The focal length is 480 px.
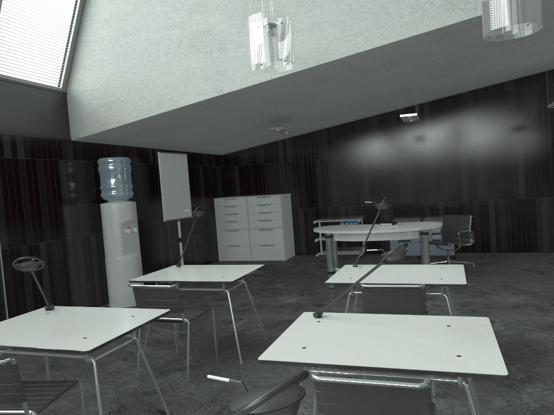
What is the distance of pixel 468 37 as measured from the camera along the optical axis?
4.68 meters

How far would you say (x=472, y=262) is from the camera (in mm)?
6765

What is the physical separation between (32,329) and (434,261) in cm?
616

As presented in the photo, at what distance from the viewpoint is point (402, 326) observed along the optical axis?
220cm

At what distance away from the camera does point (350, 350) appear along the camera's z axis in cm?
193

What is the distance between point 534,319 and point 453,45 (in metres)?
2.75

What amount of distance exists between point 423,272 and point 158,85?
3.35 meters

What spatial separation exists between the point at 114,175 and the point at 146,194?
1.24m

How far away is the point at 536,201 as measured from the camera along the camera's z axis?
7.61 metres

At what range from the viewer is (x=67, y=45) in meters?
5.36

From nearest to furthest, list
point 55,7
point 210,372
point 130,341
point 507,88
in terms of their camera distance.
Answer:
point 130,341, point 210,372, point 55,7, point 507,88

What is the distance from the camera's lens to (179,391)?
10.6 feet

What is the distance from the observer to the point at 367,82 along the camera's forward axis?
18.7 ft

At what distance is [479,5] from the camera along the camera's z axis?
410 cm

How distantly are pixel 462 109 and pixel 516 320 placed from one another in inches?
179

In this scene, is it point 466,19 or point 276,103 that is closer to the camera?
point 466,19

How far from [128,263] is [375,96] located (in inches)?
155

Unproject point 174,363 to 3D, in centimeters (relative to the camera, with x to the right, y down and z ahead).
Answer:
(-80, 122, 375)

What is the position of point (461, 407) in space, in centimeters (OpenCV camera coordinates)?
(106, 116, 277)

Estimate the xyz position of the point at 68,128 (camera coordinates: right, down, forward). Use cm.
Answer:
(-237, -90, 547)

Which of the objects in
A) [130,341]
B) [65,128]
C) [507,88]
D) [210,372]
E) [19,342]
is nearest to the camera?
[19,342]

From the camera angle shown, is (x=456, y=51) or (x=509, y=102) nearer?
(x=456, y=51)
